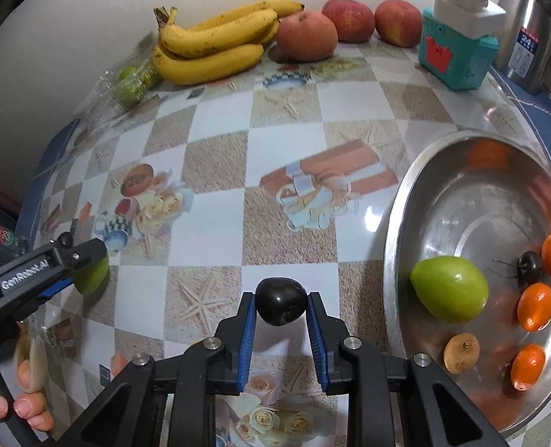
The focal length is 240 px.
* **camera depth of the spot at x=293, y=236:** 16.2 centimeters.
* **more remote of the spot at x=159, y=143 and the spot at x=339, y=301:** The spot at x=159, y=143.
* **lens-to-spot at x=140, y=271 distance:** 18.2 centimeters.
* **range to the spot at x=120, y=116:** 29.8 centimeters.
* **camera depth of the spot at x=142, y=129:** 25.3 centimeters.
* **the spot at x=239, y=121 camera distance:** 21.0 centimeters.
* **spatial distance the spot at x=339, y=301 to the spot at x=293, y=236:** 5.4 centimeters.
